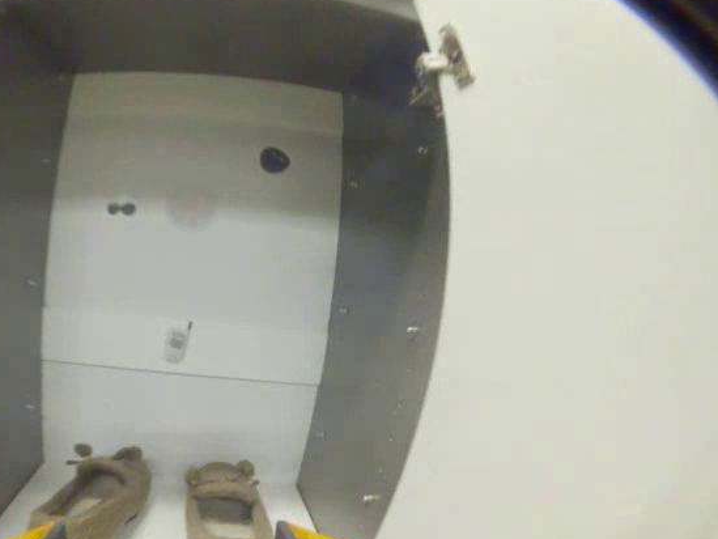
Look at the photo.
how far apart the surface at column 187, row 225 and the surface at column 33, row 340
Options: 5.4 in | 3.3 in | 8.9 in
8.9 in
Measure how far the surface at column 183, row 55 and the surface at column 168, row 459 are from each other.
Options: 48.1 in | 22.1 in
22.1 in
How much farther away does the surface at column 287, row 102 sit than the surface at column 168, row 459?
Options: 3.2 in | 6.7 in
3.2 in
